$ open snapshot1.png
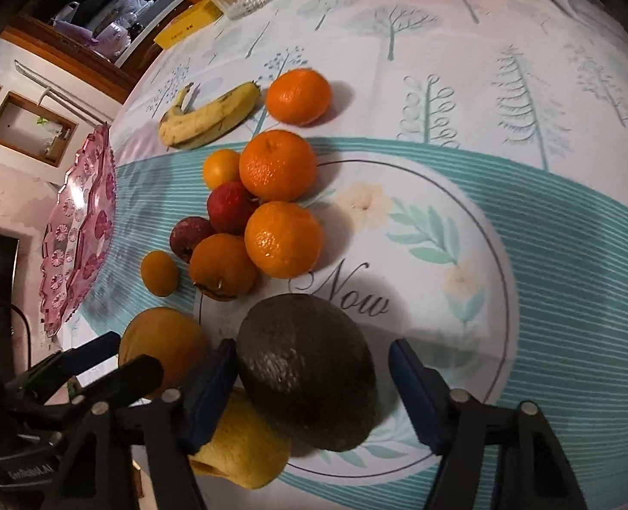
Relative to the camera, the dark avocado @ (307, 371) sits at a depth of 87 millimeters.
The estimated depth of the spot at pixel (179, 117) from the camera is 200 millimeters.
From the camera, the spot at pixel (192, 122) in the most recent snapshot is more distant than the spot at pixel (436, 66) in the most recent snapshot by 41 millimeters.
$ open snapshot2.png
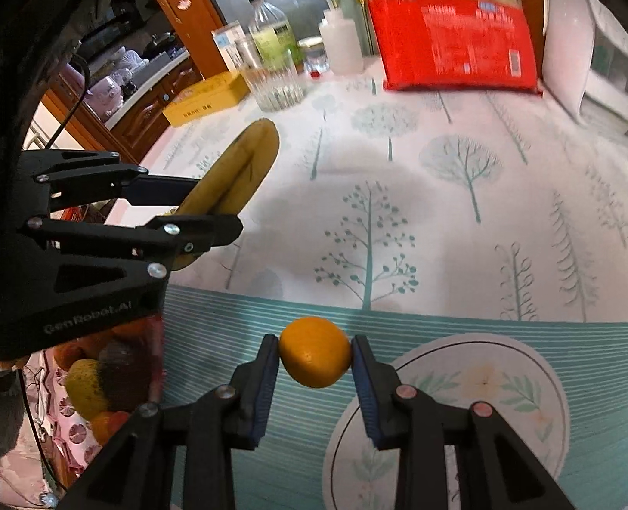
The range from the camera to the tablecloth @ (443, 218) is 214 millimeters.
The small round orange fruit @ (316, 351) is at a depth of 105 millimeters.
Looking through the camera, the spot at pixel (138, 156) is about 1057 millimeters away.
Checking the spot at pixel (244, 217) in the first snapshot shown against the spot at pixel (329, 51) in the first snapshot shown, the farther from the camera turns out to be the spot at pixel (329, 51) in the first snapshot shown.
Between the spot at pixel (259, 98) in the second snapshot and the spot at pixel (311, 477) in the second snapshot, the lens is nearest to the spot at pixel (311, 477) in the second snapshot.
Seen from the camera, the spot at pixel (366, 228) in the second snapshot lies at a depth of 229 millimeters.
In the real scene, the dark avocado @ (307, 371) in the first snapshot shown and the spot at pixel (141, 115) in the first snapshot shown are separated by 455 millimeters, point to point.
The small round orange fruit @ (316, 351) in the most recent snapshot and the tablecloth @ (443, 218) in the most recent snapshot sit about 175 millimeters from each other.
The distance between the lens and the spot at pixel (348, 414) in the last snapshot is 161 millimeters.
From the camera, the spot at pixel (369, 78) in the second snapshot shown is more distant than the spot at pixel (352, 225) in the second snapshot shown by 133 millimeters.
